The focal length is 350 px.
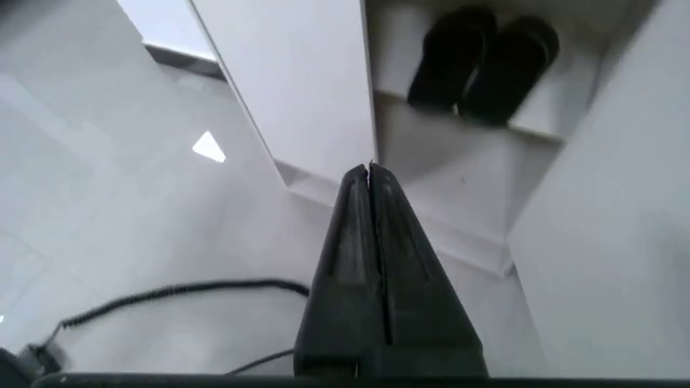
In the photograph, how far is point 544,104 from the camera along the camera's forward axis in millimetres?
429

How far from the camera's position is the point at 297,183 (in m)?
0.836

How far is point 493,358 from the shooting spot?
2.001 ft

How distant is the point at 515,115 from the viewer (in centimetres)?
43.5

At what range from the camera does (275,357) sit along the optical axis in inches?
26.24

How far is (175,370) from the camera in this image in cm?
67.1

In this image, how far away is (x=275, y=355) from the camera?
0.669 meters

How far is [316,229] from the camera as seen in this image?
80.4 cm

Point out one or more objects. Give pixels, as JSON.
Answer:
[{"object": "black cable", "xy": [162, 293]}]
